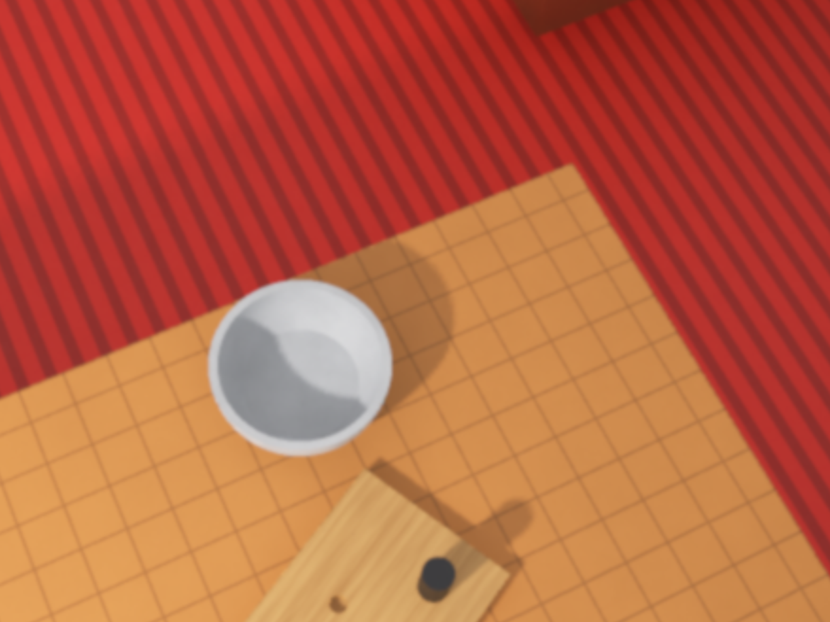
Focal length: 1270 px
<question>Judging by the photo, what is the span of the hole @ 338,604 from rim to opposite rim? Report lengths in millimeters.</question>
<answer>10</answer>
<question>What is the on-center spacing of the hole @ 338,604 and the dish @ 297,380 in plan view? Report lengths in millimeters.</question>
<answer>133</answer>
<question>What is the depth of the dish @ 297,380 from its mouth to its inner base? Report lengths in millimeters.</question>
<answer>32</answer>
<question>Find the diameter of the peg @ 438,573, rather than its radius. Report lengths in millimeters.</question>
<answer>18</answer>
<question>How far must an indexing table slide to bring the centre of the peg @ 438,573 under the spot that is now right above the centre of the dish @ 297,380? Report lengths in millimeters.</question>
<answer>142</answer>
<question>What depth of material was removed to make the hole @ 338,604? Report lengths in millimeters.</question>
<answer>5</answer>
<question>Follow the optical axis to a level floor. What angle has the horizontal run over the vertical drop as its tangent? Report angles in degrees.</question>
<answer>25</answer>
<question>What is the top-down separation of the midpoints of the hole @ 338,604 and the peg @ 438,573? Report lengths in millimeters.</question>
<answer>53</answer>
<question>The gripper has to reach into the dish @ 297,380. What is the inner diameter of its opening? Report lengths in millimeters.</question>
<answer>94</answer>
